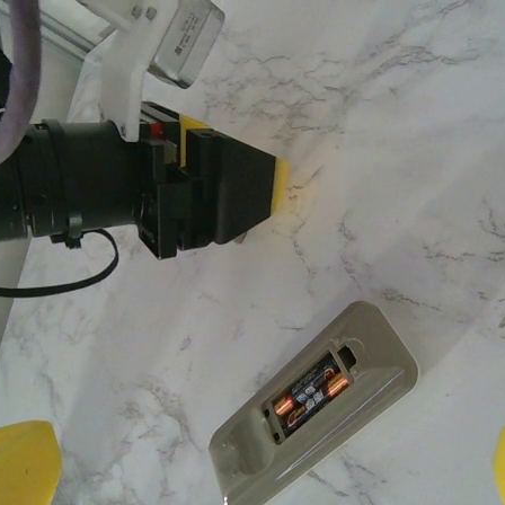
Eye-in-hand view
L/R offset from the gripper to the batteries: Right by 0.6 inches.
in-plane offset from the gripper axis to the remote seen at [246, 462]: Left by 0.6 inches / down by 4.4 inches.
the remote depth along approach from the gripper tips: 3.8 inches.
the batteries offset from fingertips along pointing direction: 4.0 inches.
